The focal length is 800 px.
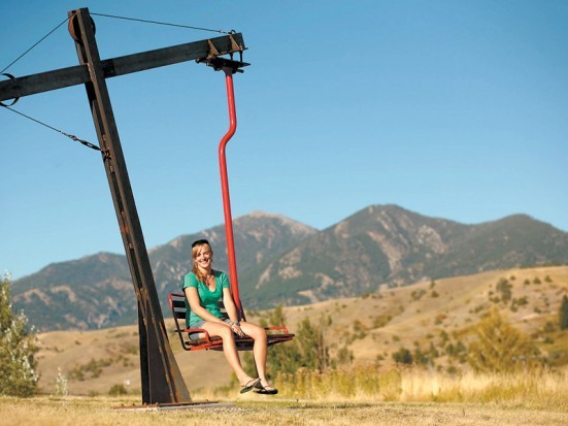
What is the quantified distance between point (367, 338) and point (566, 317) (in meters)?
15.9

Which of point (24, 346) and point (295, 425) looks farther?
point (24, 346)

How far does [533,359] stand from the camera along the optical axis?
42578mm

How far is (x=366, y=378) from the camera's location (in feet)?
67.7

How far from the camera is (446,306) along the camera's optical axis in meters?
74.2

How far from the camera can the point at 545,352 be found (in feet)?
165

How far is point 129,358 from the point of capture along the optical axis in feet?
239

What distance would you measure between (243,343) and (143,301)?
1.51m

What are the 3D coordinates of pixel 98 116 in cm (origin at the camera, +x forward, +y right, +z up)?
(1106, -258, 135)

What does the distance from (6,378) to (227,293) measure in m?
15.3

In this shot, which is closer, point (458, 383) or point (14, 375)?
point (458, 383)

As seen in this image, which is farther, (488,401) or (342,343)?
(342,343)

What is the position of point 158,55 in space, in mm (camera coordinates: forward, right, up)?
(11568, -1829, 2294)

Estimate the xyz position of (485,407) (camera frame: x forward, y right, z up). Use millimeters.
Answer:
(13770, 3472, -3365)

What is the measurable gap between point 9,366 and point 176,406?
15268 millimetres

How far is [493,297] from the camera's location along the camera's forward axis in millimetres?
70547

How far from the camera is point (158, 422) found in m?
8.59

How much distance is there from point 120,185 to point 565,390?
10051 mm

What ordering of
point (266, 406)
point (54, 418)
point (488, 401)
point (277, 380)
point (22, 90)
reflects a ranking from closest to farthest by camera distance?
point (54, 418) → point (22, 90) → point (266, 406) → point (488, 401) → point (277, 380)

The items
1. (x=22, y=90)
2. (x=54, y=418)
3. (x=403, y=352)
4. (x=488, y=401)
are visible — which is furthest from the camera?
(x=403, y=352)

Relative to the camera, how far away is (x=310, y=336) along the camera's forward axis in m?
29.2

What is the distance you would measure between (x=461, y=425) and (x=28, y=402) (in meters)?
6.21

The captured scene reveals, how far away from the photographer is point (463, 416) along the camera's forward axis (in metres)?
11.6
